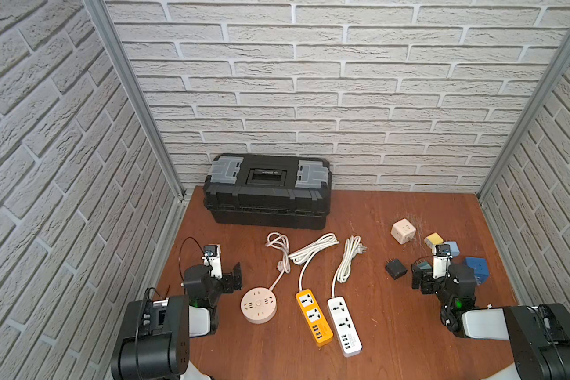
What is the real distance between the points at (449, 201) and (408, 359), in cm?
64.2
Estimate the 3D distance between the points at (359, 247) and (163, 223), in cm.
71.7
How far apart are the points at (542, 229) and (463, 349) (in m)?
0.430
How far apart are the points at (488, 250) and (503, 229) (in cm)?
13.7
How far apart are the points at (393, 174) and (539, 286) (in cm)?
59.2
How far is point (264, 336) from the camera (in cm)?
88.4
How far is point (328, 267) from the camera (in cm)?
102.6
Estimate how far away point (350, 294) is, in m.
0.968
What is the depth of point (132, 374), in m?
0.453
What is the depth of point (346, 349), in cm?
83.7
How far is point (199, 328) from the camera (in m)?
0.684
